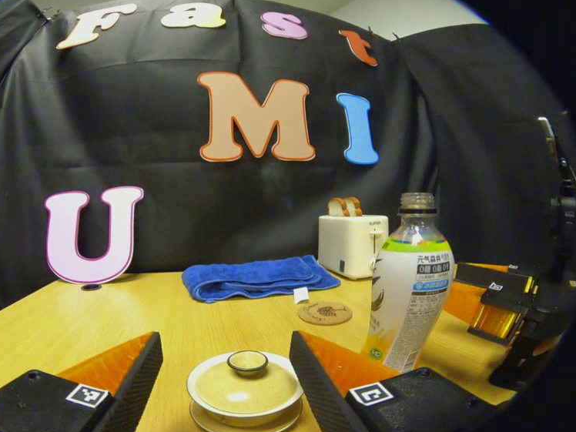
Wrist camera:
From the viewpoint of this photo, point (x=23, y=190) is thirty-eight centimetres away.
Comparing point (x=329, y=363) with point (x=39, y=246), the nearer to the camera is point (x=329, y=363).
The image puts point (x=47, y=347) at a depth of fifteen centimetres.
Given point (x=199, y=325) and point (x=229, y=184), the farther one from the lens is point (x=229, y=184).
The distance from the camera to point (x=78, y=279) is forty-two centimetres.
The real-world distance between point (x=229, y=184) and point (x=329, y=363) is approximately sixty centimetres.
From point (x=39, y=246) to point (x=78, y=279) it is eighteen centimetres.
